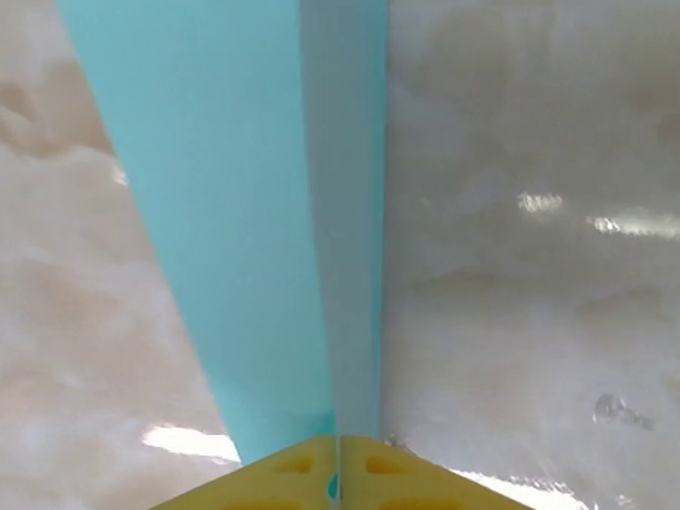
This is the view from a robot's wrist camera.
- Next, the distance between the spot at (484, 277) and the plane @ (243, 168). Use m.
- Roughly 0.067 meters
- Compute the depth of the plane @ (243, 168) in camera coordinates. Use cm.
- Roughly 15.0 centimeters
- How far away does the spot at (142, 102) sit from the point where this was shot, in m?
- Roughly 0.152 meters
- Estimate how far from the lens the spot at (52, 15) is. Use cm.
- Roughly 15.1 centimeters
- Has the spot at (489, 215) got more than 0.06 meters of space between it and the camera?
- Yes
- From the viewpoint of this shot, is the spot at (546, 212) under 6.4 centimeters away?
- No
